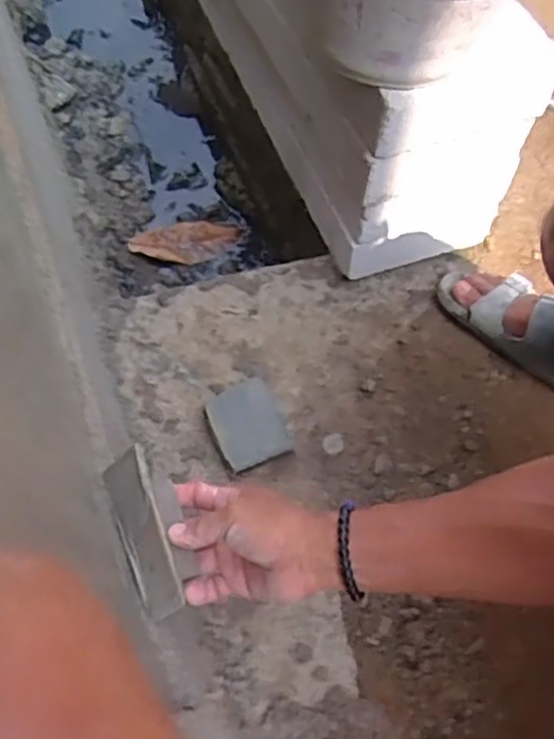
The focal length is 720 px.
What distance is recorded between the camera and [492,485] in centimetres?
46.2

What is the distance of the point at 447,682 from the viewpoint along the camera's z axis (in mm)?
671

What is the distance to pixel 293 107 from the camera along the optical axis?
2.680 ft

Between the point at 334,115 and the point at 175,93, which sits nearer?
the point at 334,115

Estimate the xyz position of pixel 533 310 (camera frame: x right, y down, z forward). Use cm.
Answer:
(29.4, -6.8, 80.8)

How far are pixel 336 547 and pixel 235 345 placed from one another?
0.347m

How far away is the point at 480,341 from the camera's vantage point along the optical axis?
2.755 feet

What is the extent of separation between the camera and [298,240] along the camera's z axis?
3.932 ft

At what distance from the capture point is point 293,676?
0.677m

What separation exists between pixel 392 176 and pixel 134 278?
28.32 inches

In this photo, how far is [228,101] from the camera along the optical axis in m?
1.224

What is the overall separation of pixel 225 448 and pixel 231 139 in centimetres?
77.6

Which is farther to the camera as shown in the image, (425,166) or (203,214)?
(203,214)

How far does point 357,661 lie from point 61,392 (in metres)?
0.371

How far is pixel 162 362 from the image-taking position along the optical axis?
774 millimetres

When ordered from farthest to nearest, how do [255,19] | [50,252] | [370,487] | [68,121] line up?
[68,121]
[255,19]
[370,487]
[50,252]

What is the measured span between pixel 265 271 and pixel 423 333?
202mm

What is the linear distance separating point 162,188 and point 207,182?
88 millimetres

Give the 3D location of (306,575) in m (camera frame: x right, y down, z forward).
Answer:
(0.021, 0.140, 0.505)

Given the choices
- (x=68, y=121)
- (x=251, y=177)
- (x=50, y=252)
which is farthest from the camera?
(x=68, y=121)

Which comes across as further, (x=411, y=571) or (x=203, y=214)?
(x=203, y=214)

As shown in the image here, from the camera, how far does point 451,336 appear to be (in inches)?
33.17

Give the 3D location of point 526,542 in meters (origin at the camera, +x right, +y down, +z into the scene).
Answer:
(0.152, 0.105, 0.441)
